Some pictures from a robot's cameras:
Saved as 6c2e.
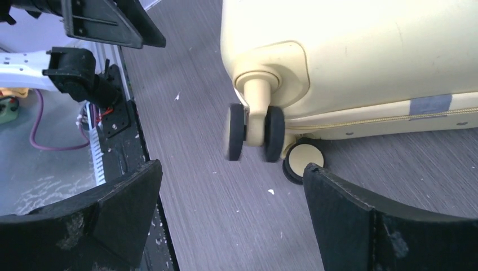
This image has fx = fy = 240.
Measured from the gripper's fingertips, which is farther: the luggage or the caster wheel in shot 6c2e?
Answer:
the caster wheel
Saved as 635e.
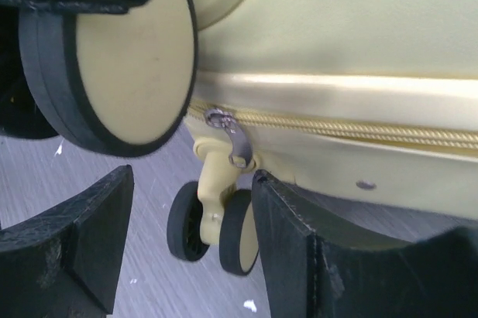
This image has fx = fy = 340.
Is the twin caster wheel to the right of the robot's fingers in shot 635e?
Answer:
no
